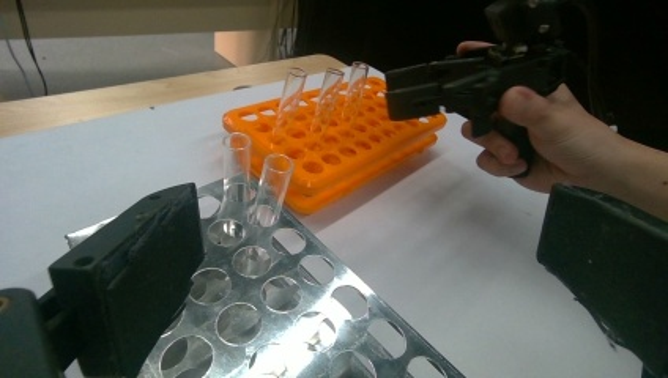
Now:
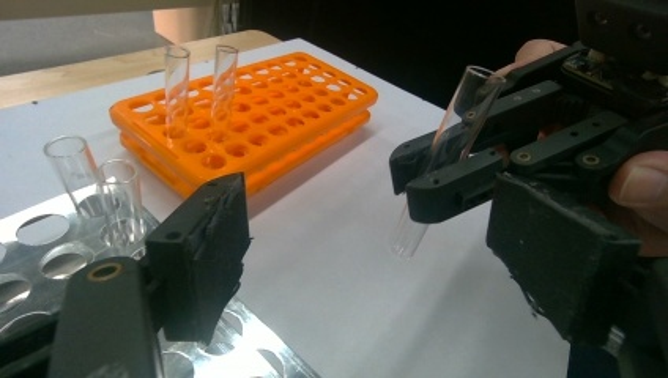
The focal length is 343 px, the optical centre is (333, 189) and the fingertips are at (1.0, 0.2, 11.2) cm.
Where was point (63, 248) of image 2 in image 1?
[218, 222]
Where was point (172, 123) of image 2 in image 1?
[276, 132]
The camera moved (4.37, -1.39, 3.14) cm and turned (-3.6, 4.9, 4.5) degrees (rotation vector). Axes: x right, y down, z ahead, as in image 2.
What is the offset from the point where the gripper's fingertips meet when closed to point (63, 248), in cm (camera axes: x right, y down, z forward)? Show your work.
Match in image 1: (218, 222)
Lens distortion: small
With the camera's turn undone = (218, 222) rotated by (3.6, -4.9, -4.5) degrees = (187, 211)
Shift in x = 187 - 63 = 124 px
Pixels from centre = 187 - 333 = -146 px
Depth = (focal length * move right - pixels from centre * move ahead) / shift = (343 * 4.37 - (-146) * 3.14) / 124 = (1498.91 - (-458.44)) / 124 = 1957.35 / 124 = 15.8 cm
Right of the camera: about -12.6 cm
Down from the camera: about 2.7 cm
From the fingertips = (right, down, depth) - fingertips = (-12.6, 2.7, 15.8) - (1.0, 0.2, 11.2) = (-13.6, 2.5, 4.6) cm
Is that point where the fingertips would close? no
